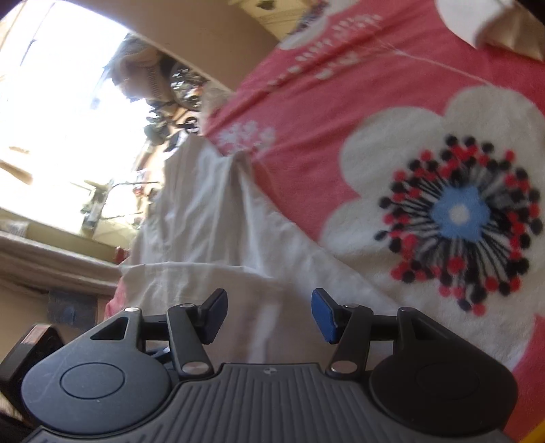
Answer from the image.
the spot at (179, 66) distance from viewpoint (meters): 1.286
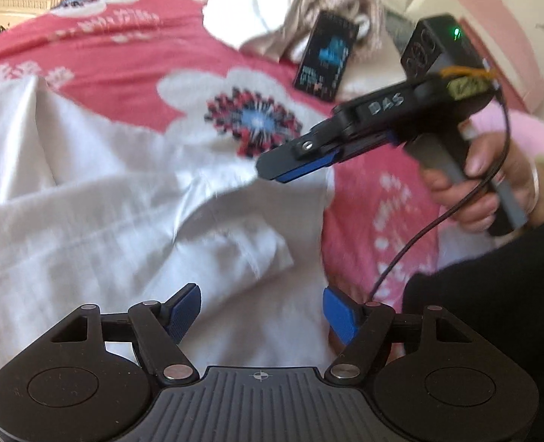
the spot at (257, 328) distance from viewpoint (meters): 0.192
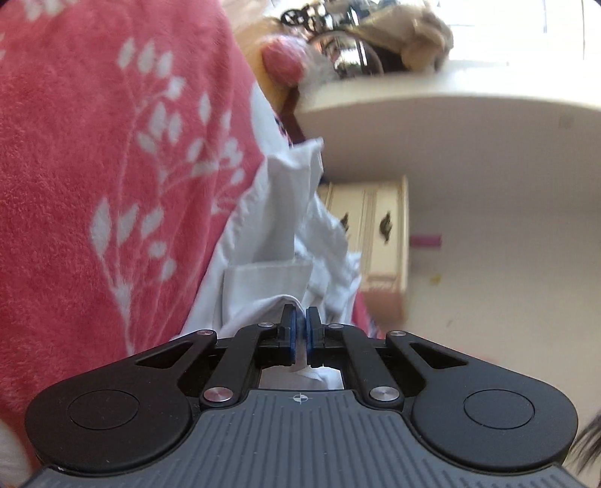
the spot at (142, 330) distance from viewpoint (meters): 0.128
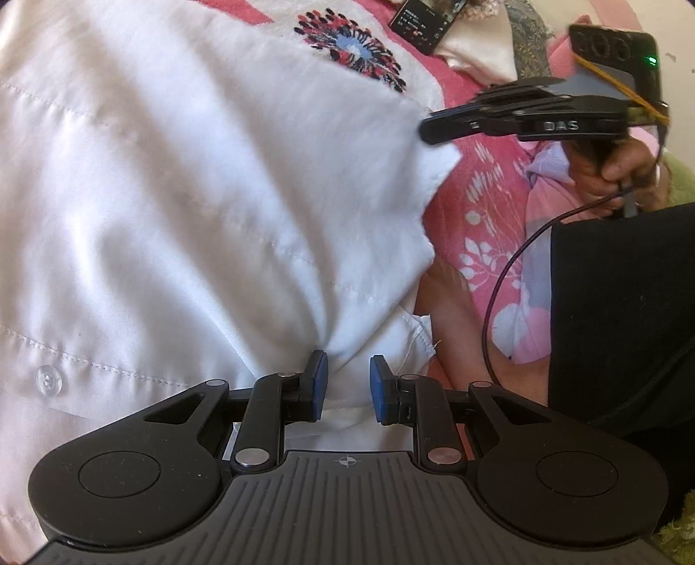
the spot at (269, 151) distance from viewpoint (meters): 0.158
